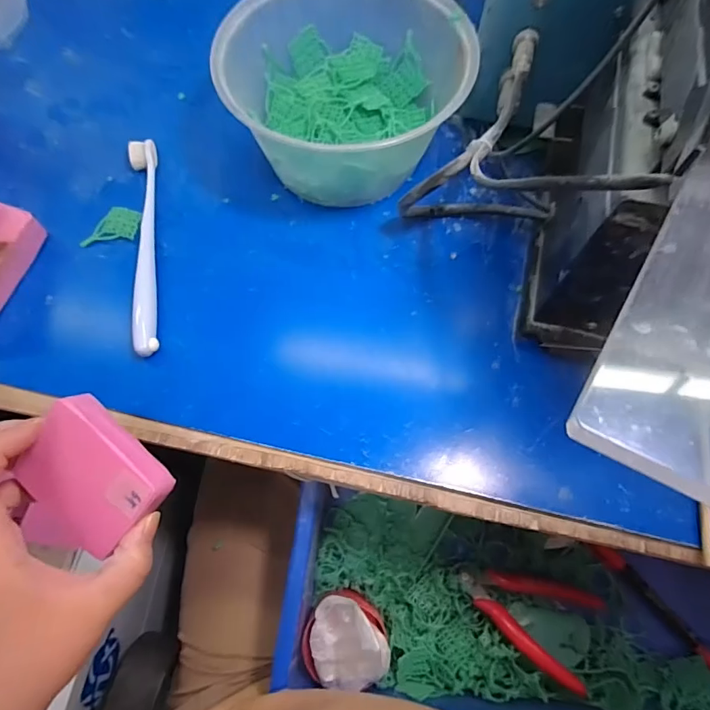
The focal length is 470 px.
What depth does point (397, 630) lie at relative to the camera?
0.349 meters

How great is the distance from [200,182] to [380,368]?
0.681ft

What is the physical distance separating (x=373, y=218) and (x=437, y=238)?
0.163ft

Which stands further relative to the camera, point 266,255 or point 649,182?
point 266,255

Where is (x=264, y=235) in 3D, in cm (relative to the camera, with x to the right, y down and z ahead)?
(-6.9, -8.7, 35.5)

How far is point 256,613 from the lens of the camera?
39.4cm

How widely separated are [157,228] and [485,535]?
35.7 centimetres

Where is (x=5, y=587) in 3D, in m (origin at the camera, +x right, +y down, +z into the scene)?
(-0.148, 0.098, 0.181)

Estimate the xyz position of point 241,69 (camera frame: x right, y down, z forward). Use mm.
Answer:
(-80, -194, 337)

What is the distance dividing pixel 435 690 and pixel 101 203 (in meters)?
0.452

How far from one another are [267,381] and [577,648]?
32.2cm

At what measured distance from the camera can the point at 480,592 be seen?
36.7cm

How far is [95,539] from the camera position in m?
0.225

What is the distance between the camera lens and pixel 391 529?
1.271 ft

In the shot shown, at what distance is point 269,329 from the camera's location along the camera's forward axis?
1.057 ft

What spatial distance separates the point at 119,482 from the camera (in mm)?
221

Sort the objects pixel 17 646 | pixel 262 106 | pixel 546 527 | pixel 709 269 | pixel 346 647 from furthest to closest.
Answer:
pixel 262 106 → pixel 346 647 → pixel 546 527 → pixel 17 646 → pixel 709 269

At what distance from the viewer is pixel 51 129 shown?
39.0cm

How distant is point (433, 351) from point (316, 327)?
3.18 inches

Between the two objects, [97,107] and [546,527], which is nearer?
[546,527]

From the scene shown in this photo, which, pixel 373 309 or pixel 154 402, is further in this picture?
pixel 373 309

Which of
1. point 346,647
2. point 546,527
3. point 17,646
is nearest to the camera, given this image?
point 17,646

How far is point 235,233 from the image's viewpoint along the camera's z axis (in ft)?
1.160
